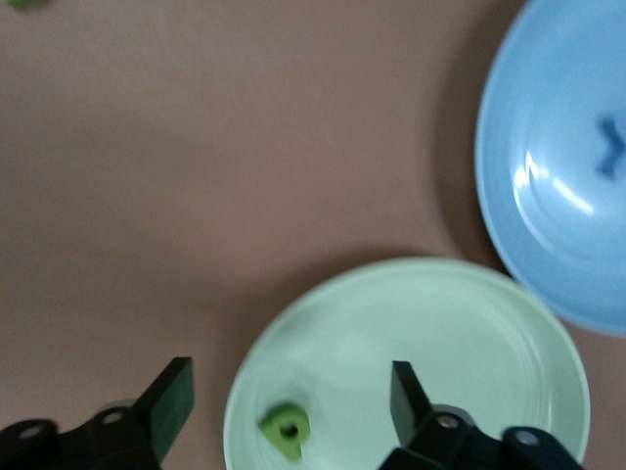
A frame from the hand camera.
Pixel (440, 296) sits 20.6 cm from the camera.
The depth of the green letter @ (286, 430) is 21.2 cm.
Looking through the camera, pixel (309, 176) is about 19.8 cm away.
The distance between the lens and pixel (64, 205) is 19.4 cm.
